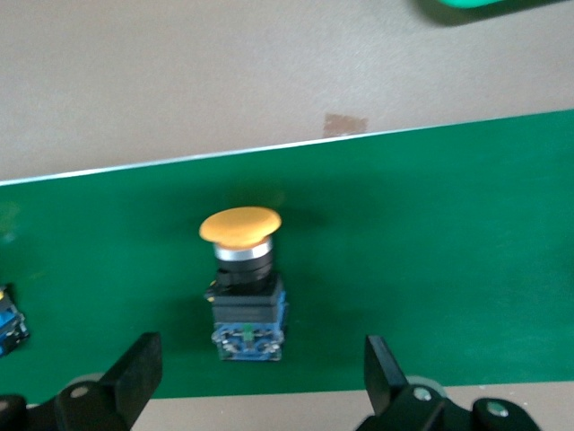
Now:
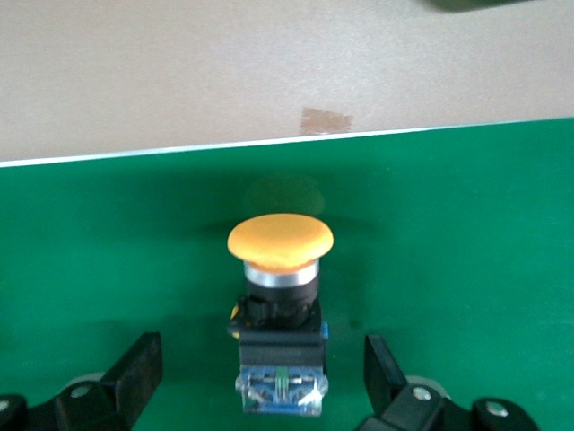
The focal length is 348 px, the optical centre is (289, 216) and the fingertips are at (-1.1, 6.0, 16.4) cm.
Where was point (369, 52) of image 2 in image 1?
[379, 64]
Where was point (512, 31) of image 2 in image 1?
[504, 39]
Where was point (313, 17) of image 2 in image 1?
[331, 38]
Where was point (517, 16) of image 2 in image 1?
[509, 26]
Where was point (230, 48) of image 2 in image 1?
[264, 68]
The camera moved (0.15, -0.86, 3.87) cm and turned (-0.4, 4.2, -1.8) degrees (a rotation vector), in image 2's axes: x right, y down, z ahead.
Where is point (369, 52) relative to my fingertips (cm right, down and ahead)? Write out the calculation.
Same point in image 1: (379, 64)
Lens distortion: small
With the camera's turn undone = (379, 64) rotated by (0.4, -4.2, 1.8) degrees = (357, 66)
Disparity in y = 66 - 52 = 14 px
Pixels from centre = 66 - 216 = -150 px
Depth = (focal length × move down - pixels from centre × move ahead) / disparity = (348 × (-0.86) - (-150) × 3.87) / 14 = (-299.28 - (-580.5)) / 14 = 281.22 / 14 = 20.1 cm
Right of the camera = (x - centre x) × depth / focal length = (369 - 289) × 20.1 / 348 = 4.6 cm
Down from the camera = (y - centre y) × depth / focal length = (52 - 216) × 20.1 / 348 = -9.5 cm
Offset = (right, down, depth) - fingertips = (4.6, -9.5, 20.1) - (-1.1, 6.0, 16.4) = (5.7, -15.5, 3.7) cm
Between the fingers? no
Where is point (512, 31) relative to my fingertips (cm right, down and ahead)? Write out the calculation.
Same point in image 1: (504, 39)
Lens distortion: small
With the camera's turn undone = (504, 39) rotated by (0.4, -4.2, 1.8) degrees = (476, 50)
Disparity in x = 476 - 512 = -36 px
Pixels from centre = 476 - 289 = 187 px
Depth = (focal length × move right - pixels from centre × move ahead) / disparity = (348 × 0.15 - 187 × 3.87) / (-36) = (52.2 - 723.69) / (-36) = -671.49 / (-36) = 18.7 cm
Right of the camera ≈ 12.1 cm
Down from the camera ≈ -10.1 cm
Offset = (right, down, depth) - fingertips = (12.1, -10.1, 18.7) - (-1.1, 6.0, 16.4) = (13.2, -16.1, 2.3) cm
Between the fingers? no
